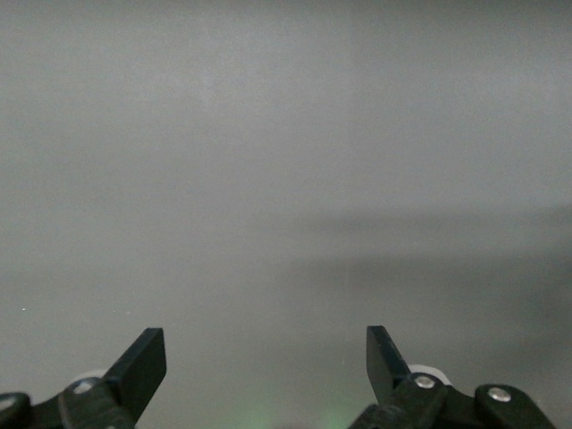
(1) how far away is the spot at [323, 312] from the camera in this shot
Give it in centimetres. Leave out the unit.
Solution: 59.0
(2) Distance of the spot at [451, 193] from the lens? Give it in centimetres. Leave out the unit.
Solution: 53.9
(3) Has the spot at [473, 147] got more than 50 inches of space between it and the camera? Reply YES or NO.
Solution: NO
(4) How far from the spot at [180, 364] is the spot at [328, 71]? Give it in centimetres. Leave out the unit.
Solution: 55.3
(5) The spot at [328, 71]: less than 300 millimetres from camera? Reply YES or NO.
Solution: NO
